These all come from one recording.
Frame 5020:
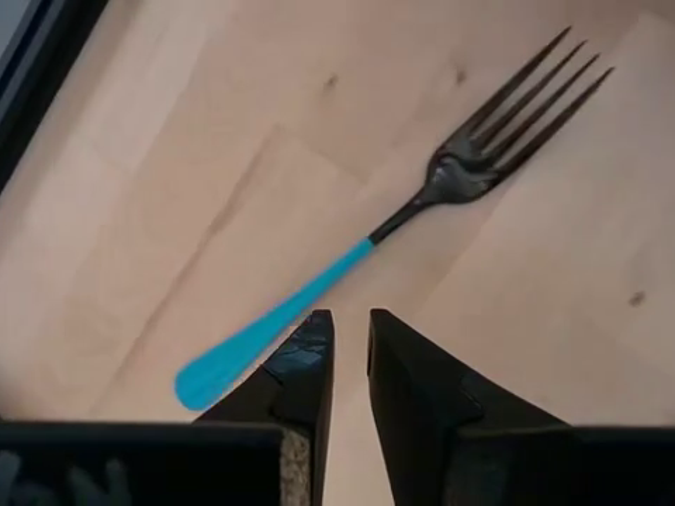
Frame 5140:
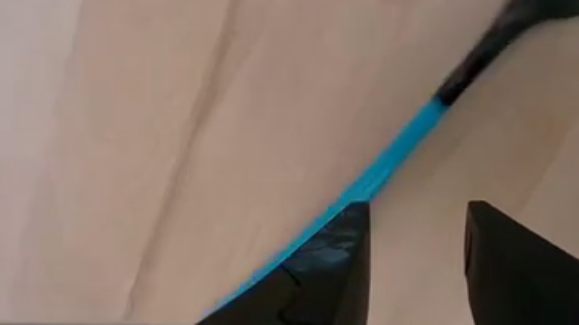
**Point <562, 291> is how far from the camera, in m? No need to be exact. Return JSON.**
{"result_m": 0.06}

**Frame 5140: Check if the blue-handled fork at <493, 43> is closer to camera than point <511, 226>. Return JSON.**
{"result": false}

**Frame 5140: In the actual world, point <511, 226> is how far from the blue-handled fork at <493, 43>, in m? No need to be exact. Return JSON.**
{"result_m": 0.06}

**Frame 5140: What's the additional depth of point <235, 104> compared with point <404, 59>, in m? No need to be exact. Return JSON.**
{"result_m": 0.03}

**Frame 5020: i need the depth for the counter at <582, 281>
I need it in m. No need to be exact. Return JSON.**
{"result_m": 0.17}

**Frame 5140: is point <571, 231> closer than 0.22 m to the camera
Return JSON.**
{"result": true}

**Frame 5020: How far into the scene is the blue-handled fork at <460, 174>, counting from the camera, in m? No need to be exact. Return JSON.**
{"result_m": 0.18}

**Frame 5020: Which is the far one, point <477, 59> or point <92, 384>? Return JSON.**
{"result": "point <92, 384>"}

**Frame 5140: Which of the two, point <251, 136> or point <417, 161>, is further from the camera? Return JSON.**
{"result": "point <251, 136>"}

